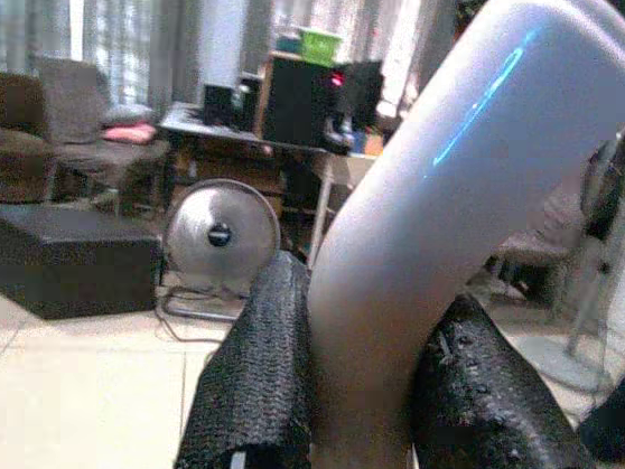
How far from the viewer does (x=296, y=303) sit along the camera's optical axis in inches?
2.85

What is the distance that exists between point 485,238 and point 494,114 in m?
0.017

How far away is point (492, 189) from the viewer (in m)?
0.062

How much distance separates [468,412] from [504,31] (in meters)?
0.051

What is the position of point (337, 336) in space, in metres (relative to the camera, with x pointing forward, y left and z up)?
(0.068, -0.004, -0.015)

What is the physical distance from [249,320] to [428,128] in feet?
0.127

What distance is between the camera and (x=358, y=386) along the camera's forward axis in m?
0.070

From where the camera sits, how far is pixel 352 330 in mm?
67

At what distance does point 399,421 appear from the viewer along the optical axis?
73 millimetres

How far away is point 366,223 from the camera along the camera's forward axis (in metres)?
0.066

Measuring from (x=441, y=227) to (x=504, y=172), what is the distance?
0.037ft

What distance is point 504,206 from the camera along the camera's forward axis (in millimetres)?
64

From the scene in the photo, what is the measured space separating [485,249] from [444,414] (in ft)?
0.079

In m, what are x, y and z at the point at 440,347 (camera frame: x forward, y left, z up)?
(0.066, -0.019, -0.016)

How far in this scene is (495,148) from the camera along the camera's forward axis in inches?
2.42

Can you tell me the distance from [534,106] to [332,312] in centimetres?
4.0

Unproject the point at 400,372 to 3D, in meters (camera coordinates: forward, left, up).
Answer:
(0.069, -0.013, -0.021)

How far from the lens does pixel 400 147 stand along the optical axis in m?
0.067
